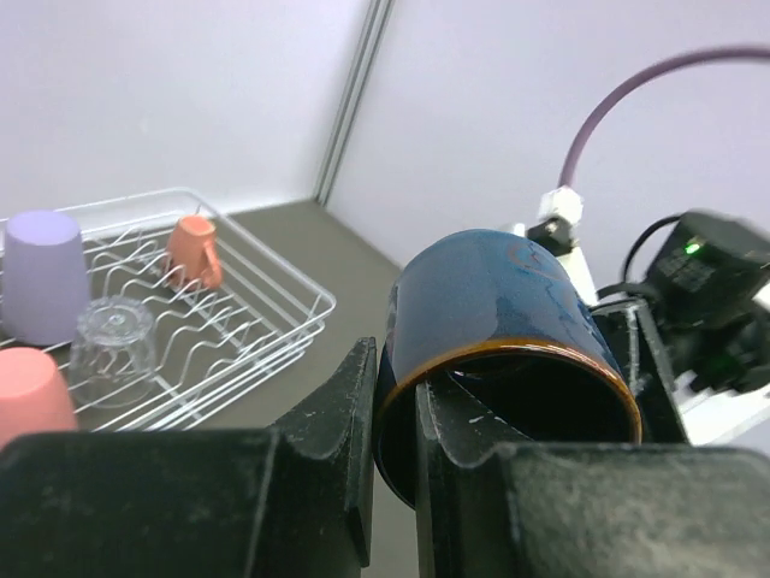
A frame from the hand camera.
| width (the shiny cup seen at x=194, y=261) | 6.4 centimetres |
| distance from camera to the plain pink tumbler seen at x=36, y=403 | 35.5 centimetres |
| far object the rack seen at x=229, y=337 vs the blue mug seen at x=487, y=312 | the rack |
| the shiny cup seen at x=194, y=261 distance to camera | 61.9 centimetres |
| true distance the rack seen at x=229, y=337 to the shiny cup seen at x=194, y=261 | 11.0 centimetres |
